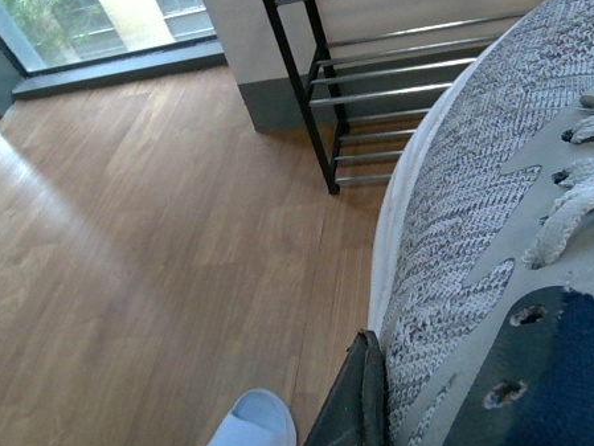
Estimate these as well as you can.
The front-to-back separation from point (557, 319) back to point (162, 200) is 101 centimetres.
The z-distance from the camera to point (241, 354) is 74 centimetres.
The camera is separated from point (253, 226) by 92 centimetres.
Between point (552, 319) and point (103, 213), the object deeper in the scene is point (103, 213).
Point (304, 212) appears at a camera distance of 90 centimetres.
